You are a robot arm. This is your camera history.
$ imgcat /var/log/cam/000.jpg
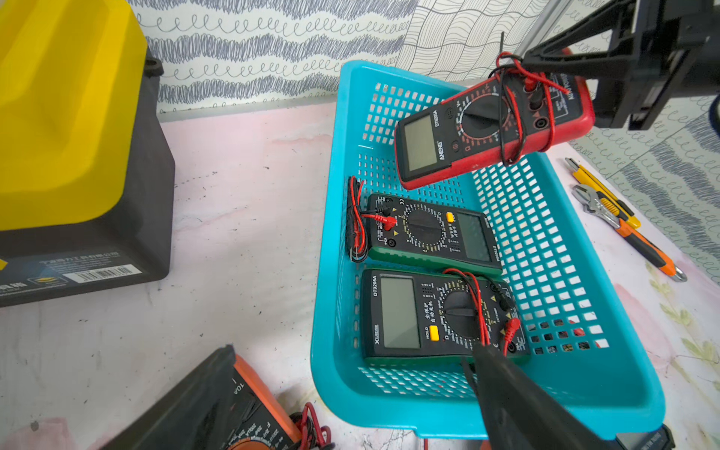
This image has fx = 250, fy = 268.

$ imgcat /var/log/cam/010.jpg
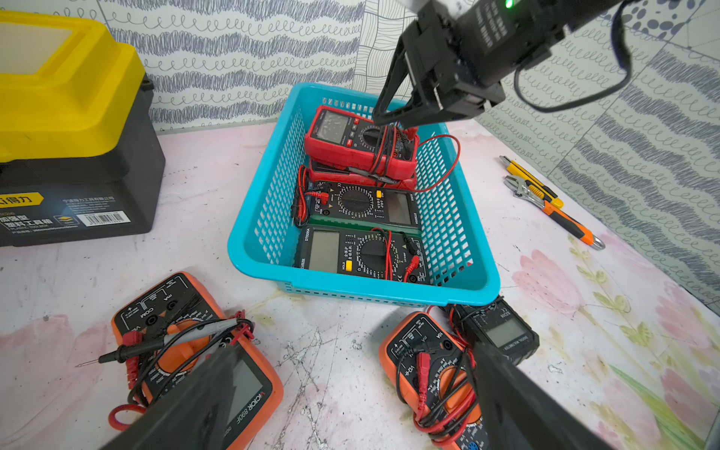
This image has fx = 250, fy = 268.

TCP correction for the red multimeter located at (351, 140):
Left 6mm, then up 15mm.
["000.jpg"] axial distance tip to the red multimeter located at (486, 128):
210mm.
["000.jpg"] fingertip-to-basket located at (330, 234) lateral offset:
Left 18mm.
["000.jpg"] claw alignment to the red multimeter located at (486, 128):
Right 136mm, then up 48mm.
